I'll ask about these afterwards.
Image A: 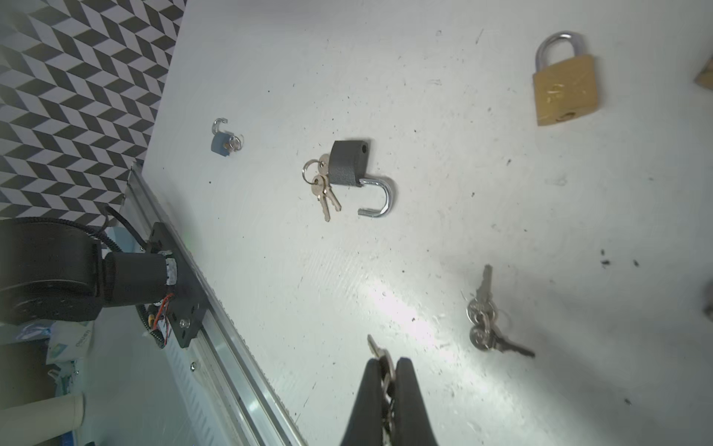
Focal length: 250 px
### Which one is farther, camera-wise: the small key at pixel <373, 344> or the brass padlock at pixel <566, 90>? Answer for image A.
Comparing how far the small key at pixel <373, 344> and the brass padlock at pixel <566, 90> are from the camera, the farther is the small key.

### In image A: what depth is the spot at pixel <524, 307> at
Relative to the camera, the spot at pixel <524, 307> sits at a depth of 126 millimeters.

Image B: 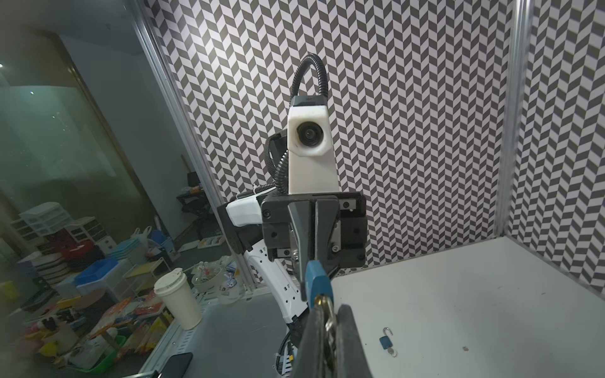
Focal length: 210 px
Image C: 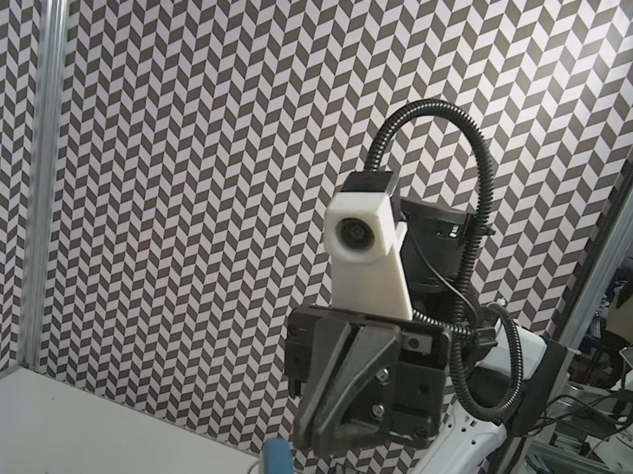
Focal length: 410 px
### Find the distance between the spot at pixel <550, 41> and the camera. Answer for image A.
The depth of the spot at pixel <550, 41> is 128 millimeters.

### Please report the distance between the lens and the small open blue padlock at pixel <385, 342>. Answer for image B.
Along the camera's viewing axis, the small open blue padlock at pixel <385, 342> is 546 millimeters out.

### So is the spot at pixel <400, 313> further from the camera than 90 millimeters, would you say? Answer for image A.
yes

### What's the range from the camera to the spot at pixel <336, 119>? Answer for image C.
The scene depth at the spot at pixel <336, 119> is 749 millimeters.

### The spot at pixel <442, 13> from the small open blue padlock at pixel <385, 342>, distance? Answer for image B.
As the crow flies, the spot at pixel <442, 13> to the small open blue padlock at pixel <385, 342> is 830 millimeters.

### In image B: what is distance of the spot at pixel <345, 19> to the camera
The spot at pixel <345, 19> has a depth from the camera of 558 millimeters.

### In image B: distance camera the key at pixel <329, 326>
From the lens, the key at pixel <329, 326> is about 77 millimeters away.

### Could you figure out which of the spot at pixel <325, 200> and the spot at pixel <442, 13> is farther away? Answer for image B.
Between the spot at pixel <325, 200> and the spot at pixel <442, 13>, the more distant from the lens is the spot at pixel <442, 13>.

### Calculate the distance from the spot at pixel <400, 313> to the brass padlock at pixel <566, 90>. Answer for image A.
From the spot at pixel <400, 313> to the brass padlock at pixel <566, 90> it is 142 millimeters.

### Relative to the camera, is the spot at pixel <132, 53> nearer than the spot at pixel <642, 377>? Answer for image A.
no

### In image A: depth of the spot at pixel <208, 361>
The spot at pixel <208, 361> appears at a camera distance of 284 millimeters.

